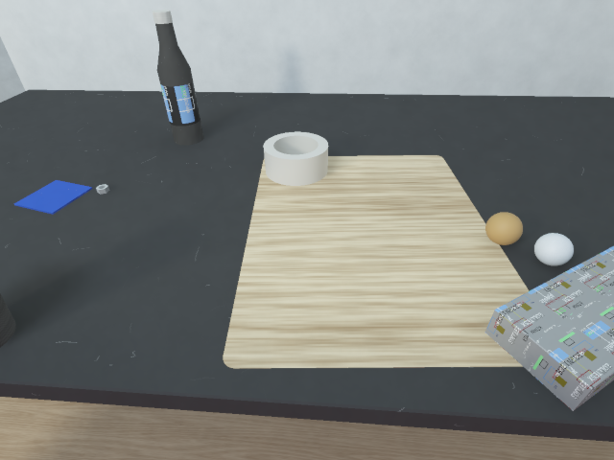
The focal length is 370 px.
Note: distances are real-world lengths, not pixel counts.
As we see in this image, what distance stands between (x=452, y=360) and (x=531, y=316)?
8.4cm

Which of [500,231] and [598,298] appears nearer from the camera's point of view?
[598,298]

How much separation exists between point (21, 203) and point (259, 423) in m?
0.743

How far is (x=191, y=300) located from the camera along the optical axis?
1.364 feet

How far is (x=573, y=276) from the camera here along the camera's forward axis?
38.8 cm

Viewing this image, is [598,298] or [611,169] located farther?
[611,169]

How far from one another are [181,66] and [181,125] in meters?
0.106

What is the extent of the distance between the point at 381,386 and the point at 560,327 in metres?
0.173

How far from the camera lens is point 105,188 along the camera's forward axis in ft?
1.960

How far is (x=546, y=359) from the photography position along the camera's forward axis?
0.320 m

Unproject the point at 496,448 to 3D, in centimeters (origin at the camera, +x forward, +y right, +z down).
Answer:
(91.1, 46.7, 53.8)

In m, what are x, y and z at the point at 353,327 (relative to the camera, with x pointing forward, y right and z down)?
(0.384, 0.048, 0.101)

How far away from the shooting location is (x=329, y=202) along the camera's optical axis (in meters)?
0.571

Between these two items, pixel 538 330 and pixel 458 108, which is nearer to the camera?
pixel 538 330

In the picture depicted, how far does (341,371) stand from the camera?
344 mm

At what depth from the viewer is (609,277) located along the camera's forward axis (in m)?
0.386

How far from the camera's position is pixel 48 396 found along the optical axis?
1.146ft
